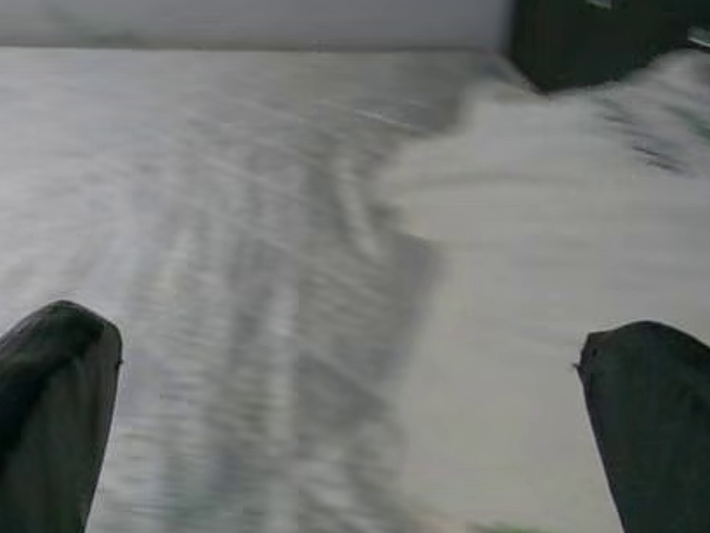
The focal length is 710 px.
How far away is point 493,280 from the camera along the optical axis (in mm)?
395

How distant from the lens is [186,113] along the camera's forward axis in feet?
3.33

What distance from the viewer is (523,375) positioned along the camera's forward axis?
0.33 m

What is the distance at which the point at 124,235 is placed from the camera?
2.273 ft

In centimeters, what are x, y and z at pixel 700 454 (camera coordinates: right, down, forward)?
(3.7, 2.0, 7.7)

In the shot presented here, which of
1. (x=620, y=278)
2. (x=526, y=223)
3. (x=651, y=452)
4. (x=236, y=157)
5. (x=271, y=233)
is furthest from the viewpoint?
(x=236, y=157)

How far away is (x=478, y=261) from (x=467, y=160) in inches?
5.35

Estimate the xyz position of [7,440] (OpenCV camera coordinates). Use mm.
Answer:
(-32, 16, 62)

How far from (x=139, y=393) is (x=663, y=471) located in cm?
45.0

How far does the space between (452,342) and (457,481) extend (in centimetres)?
8.9

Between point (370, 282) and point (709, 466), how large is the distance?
1.850ft

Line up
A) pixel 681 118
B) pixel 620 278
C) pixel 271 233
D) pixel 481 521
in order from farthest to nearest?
pixel 271 233
pixel 681 118
pixel 620 278
pixel 481 521

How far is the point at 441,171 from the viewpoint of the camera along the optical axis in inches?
21.61

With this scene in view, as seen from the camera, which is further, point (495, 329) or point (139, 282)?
point (139, 282)

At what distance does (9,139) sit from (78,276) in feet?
1.30

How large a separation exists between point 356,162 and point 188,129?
25.1cm

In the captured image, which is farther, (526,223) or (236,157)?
(236,157)

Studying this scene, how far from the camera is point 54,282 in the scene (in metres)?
0.61

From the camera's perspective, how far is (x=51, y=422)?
7.1 cm

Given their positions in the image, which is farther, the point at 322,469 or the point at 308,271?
the point at 308,271

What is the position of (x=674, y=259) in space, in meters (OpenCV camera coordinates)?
(0.152, -0.003, 0.349)

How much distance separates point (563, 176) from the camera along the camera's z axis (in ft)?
1.47

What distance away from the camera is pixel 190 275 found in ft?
2.08
